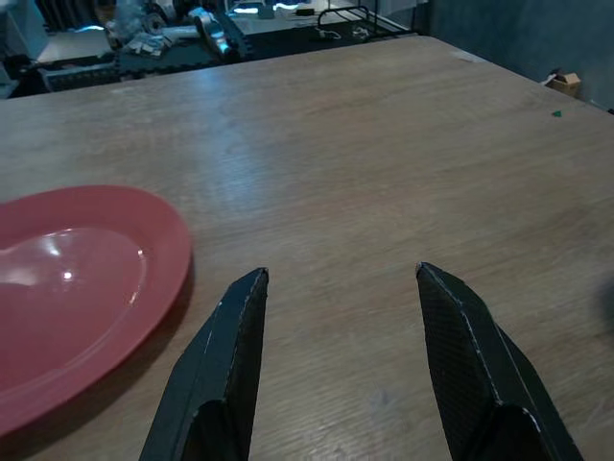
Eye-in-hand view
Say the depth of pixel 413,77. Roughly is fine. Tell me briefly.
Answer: About 0.51m.
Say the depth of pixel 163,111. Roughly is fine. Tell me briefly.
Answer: About 0.46m.
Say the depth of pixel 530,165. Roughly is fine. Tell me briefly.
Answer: About 0.33m.
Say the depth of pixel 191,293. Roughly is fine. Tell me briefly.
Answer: About 0.24m.
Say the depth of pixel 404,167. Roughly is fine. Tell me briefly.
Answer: About 0.34m.
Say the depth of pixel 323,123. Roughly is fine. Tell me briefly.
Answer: About 0.41m.
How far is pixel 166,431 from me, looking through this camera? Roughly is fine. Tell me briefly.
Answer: Maybe 0.06m.
